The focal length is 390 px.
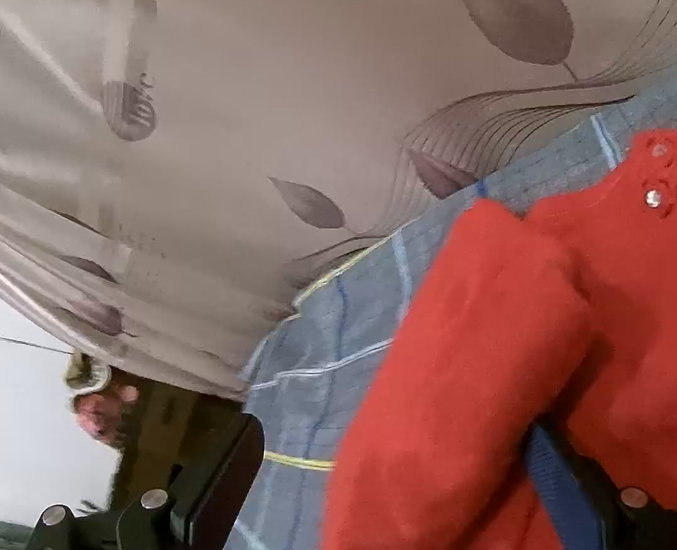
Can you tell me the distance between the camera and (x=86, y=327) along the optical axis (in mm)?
868

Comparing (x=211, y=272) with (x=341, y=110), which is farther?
(x=211, y=272)

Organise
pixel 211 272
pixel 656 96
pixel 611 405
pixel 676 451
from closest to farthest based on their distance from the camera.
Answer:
pixel 676 451 → pixel 611 405 → pixel 656 96 → pixel 211 272

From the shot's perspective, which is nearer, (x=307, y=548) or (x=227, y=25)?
(x=227, y=25)

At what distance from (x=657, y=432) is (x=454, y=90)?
228 millimetres

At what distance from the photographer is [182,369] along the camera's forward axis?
3.005 feet

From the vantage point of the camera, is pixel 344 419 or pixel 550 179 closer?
pixel 550 179

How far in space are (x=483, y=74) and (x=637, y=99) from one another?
3.94 inches

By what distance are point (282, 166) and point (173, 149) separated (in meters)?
0.122

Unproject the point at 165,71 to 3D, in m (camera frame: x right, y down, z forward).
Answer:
(-0.153, -0.176, 0.277)

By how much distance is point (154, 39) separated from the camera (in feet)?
0.796

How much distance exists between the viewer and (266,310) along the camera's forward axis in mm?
626

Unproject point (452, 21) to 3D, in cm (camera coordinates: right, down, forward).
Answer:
(5.9, -14.9, 18.2)

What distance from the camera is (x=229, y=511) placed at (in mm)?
79

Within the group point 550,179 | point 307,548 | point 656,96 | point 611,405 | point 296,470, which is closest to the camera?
point 611,405

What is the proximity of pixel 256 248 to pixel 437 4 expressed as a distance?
0.371 metres

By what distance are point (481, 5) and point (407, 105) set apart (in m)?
0.097

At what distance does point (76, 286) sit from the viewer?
0.688 metres

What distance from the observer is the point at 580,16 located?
0.150m

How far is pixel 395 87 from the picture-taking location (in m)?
0.243

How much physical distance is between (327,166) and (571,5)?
0.246 metres

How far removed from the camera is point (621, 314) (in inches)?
4.78

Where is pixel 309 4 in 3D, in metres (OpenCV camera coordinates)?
(-0.024, -0.165, 0.195)
